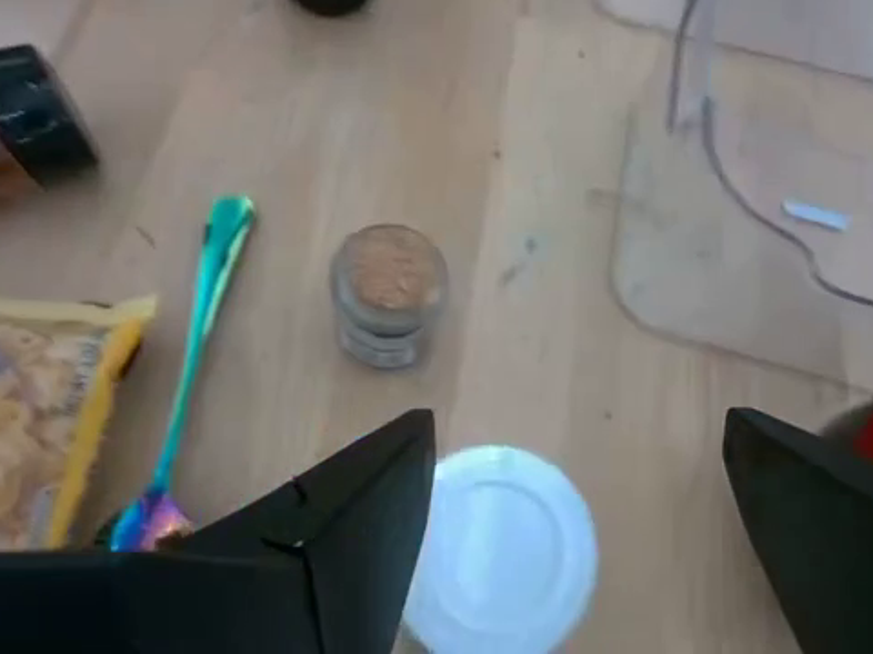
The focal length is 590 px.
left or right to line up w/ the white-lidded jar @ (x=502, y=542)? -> Left
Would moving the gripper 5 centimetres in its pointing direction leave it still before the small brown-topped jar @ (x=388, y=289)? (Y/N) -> Y
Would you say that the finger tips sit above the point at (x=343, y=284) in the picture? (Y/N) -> N
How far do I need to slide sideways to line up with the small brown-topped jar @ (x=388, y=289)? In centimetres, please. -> Left 5.3 centimetres
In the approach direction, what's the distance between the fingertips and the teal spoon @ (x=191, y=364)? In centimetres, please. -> 9.5 centimetres
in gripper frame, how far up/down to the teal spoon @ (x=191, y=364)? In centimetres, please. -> Down 3.0 centimetres
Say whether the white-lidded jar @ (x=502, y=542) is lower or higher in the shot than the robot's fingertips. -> Lower
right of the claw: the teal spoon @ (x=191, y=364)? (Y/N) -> N
